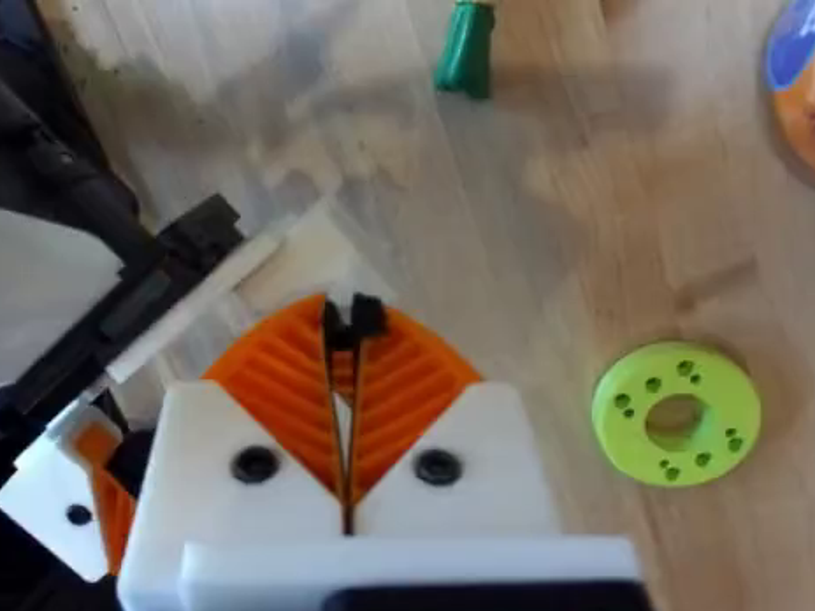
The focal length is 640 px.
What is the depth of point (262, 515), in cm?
11.0
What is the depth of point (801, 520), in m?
0.40
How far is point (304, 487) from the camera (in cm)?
11.5
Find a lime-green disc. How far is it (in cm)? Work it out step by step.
Location: (673, 374)
Opposite edges: (676, 343), (676, 485)
Size in pixels = 485 - 343 = 142 px
Physical size ≈ 8.7 cm
Distance from the camera = focal length × physical size / size in pixels = 640 × 8.7 / 142 = 39.2 cm
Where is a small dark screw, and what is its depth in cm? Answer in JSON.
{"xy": [436, 464], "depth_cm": 12.3}
